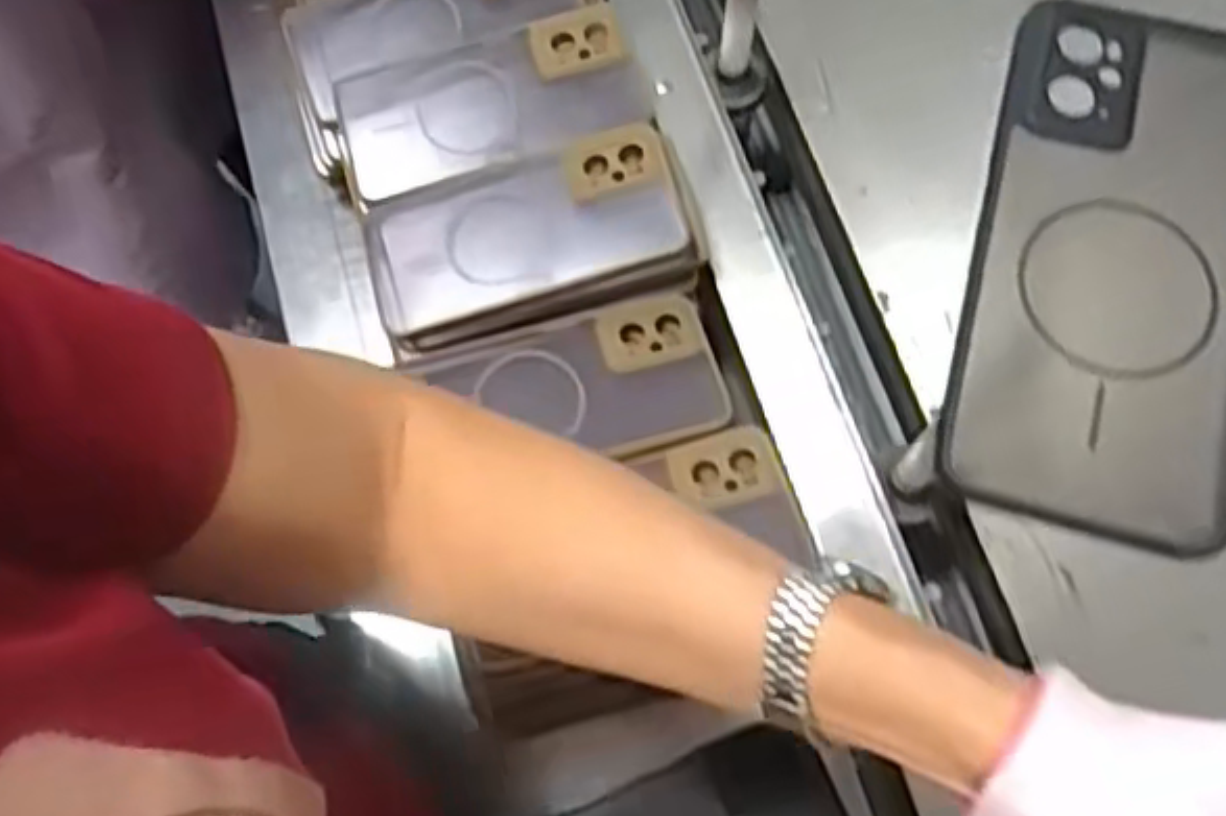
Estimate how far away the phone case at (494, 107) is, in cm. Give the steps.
Edges: (341, 151), (632, 58)
Actual size ≈ 16.6 cm
Apparent size = √((632 - 341)² + (151 - 58)²) = 305 px
Focal length ≈ 1170 px
Depth = focal length · actual size / apparent size = 1170 · 16.6 / 305 = 63.7 cm
